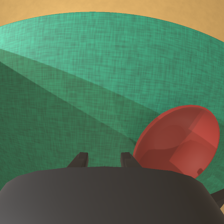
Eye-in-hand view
**Question:** Which object lies further away from the lens, the bowl seen at (179, 141) or the surface at (151, 73)?
(A) the surface at (151, 73) (B) the bowl seen at (179, 141)
**Answer:** B

**Question:** So how far away from us is the surface at (137, 65) in this picture?
(A) 17.4 in (B) 8.3 in
**Answer:** B

**Question:** How far back from the lens is the surface at (197, 101)?
(A) 13.4 in (B) 9.0 in (C) 6.1 in (D) 19.9 in
**Answer:** B

